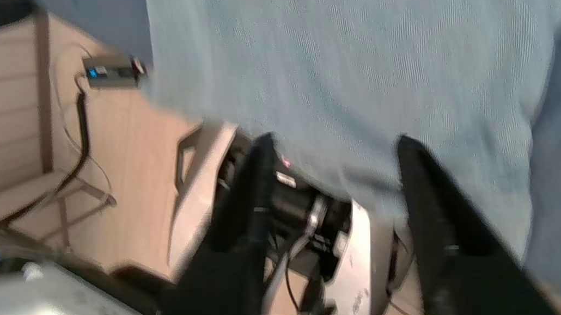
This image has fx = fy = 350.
Which is closest to the camera between pixel <53, 110> and pixel <330, 217>?
Answer: Pixel <330, 217>
Not the pixel distance, the real one: how far is pixel <330, 217> from pixel <53, 110>, in m?
Answer: 1.21 metres
From where this photo was taken, how far away is pixel <164, 153>, in m?
Answer: 1.27 metres
What's the range from the camera to pixel <97, 139>, in m?
Answer: 1.41 metres
In the actual world, pixel <164, 153> is how far from pixel <97, 139>, in m?
Answer: 0.34 metres
